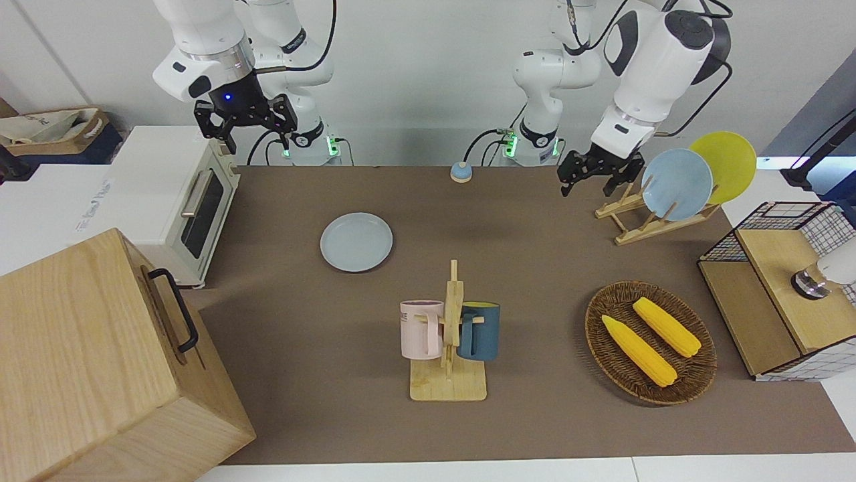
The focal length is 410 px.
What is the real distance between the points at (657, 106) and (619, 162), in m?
0.12
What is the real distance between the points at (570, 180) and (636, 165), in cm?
12.1
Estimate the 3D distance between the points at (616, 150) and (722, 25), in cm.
24.2
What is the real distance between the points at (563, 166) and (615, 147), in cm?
13.8
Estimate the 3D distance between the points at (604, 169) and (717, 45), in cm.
23.9
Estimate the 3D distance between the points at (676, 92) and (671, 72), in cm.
3.6
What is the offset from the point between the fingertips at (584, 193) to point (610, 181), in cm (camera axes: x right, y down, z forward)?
4.5, -2.2, -1.8
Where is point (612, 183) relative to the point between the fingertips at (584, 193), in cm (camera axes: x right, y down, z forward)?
4.6, -1.6, -2.1
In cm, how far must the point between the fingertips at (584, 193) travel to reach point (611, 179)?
5.6
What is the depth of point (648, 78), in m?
0.59
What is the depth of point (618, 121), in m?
0.64
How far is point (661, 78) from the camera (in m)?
0.58
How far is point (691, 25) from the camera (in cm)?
54.5
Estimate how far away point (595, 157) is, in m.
0.73
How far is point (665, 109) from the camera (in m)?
0.62
